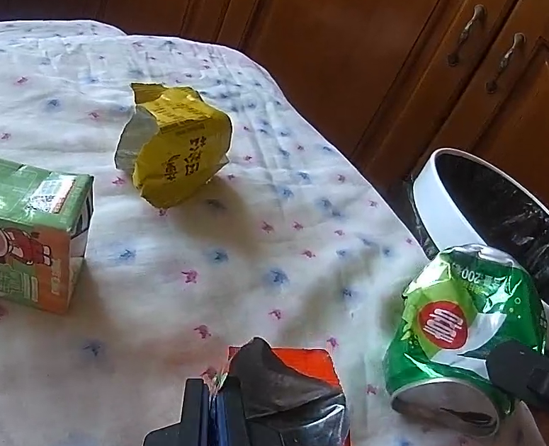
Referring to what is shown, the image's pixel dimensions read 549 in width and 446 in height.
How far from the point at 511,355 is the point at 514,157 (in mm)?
590

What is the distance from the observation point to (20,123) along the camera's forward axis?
22.4 cm

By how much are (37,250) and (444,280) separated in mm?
161

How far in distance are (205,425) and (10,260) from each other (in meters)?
0.092

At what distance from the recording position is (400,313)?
22.5cm

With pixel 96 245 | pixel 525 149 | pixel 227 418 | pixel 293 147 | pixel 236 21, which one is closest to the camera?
pixel 227 418

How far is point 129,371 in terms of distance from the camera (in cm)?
14.7

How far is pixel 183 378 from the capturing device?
0.508 feet

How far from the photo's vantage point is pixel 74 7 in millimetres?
1046

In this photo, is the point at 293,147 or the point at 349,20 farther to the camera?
the point at 349,20

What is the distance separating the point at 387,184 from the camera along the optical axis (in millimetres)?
773

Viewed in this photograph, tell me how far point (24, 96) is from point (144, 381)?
0.205 m

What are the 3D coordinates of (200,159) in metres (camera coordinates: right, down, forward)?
(-0.036, -0.031, 0.211)

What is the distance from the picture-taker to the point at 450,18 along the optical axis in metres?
0.596

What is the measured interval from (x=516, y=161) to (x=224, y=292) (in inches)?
24.36

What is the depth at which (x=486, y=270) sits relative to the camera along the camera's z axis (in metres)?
0.176

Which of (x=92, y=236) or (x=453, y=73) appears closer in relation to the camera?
(x=92, y=236)

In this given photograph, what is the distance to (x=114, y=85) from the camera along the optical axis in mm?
292

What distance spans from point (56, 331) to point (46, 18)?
4.426 feet

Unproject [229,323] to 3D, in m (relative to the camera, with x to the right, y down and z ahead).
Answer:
(-0.019, 0.042, 0.181)

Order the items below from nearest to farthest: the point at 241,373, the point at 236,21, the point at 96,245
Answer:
the point at 241,373 < the point at 96,245 < the point at 236,21

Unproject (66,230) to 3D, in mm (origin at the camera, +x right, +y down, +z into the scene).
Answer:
(-64, 1, 125)

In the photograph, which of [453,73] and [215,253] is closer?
[215,253]
